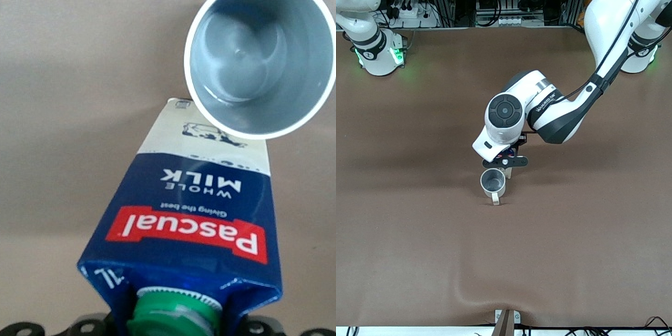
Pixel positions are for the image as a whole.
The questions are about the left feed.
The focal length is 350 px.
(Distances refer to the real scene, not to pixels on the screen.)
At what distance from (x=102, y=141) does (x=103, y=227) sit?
0.618ft

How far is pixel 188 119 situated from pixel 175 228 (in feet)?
0.324

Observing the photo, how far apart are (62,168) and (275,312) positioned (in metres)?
0.252

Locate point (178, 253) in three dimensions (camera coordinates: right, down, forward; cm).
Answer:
(0.3, 2.6, 10.9)

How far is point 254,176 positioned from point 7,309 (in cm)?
32.8

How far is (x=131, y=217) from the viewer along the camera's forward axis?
12.4cm

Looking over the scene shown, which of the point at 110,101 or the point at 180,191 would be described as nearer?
the point at 180,191

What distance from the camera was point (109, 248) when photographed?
0.111 metres

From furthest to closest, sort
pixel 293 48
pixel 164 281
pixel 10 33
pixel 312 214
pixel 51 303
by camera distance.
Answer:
pixel 51 303
pixel 312 214
pixel 10 33
pixel 293 48
pixel 164 281

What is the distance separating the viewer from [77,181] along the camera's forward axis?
12.43 inches

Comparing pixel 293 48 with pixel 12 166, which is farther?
pixel 12 166

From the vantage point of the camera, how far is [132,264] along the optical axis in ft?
0.346

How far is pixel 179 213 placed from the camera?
12.6 centimetres

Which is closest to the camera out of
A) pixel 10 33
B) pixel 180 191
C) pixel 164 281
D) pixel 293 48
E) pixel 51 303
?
pixel 164 281

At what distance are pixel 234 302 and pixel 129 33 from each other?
22.2cm

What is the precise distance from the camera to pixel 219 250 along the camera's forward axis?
0.363ft

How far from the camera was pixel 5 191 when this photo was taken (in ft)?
1.066

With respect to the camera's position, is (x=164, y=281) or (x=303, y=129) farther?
(x=303, y=129)

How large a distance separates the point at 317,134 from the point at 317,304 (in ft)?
0.595

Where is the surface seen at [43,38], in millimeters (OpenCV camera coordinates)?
(-91, -96, 277)

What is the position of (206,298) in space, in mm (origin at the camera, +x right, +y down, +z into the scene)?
(12, 40, 107)

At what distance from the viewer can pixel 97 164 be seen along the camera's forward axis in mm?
309

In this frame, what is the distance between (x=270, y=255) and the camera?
4.43 inches
